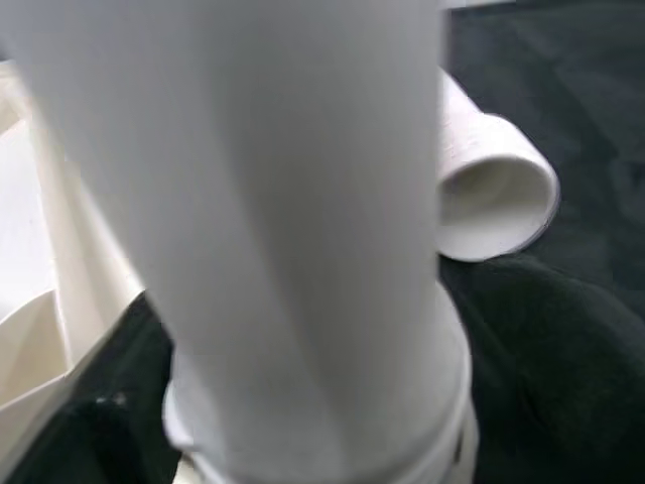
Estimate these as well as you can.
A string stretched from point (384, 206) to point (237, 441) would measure 1.6 inches.
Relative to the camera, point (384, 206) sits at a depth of 1.9 inches.
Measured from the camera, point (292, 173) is 1.7 inches away.
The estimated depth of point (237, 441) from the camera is 2.4 inches.
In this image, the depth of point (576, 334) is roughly 2.4 inches.
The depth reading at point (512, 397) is 2.6 inches.
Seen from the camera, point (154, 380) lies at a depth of 2.4 inches.
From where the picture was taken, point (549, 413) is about 2.5 inches away.
